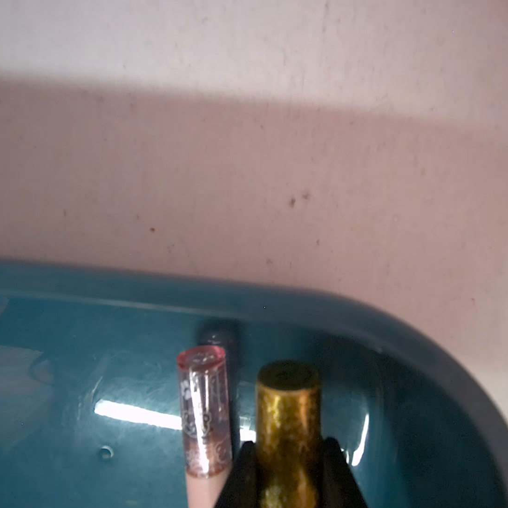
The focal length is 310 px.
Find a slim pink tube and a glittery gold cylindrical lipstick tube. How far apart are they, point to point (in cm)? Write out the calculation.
Slim pink tube: pixel (201, 367), depth ≈ 10.9 cm
Glittery gold cylindrical lipstick tube: pixel (287, 387), depth ≈ 8.3 cm
Offset in the image plane ≈ 3.1 cm
Depth offset = 10.9 − 8.3 = 2.6 cm
Distance = √(offset in the image plane² + depth offset²) = √(3.1² + 2.6²) = 4.0 cm
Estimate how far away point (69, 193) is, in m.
0.117
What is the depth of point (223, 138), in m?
0.114
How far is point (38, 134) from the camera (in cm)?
11.5
